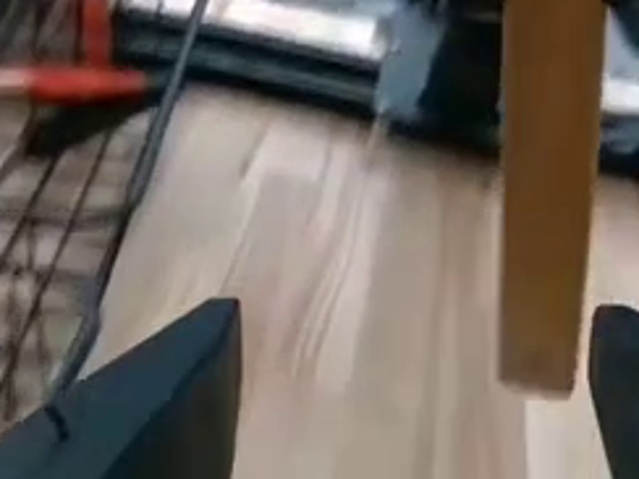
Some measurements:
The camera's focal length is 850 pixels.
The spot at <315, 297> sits 0.46 meters from the camera.
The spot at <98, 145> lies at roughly 0.53 meters from the camera.
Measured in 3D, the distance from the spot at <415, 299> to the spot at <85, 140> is 0.23 meters.
